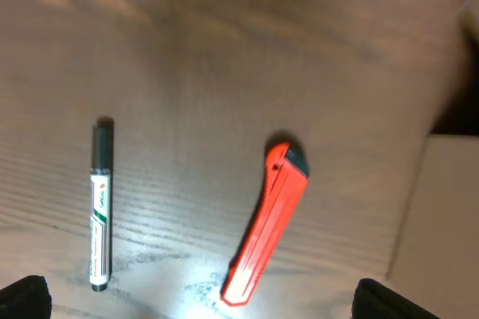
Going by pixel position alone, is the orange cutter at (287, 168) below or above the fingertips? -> The orange cutter at (287, 168) appears above the fingertips in the photo.
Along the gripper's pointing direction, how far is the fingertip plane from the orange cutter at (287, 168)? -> 16.0 cm forward.
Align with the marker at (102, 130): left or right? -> Left, no doubt.
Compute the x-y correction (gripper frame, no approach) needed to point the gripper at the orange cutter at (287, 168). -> It's 7.0 cm to the right and 3.1 cm down in the gripper's frame.
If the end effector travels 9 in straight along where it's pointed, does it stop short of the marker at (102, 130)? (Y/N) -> N
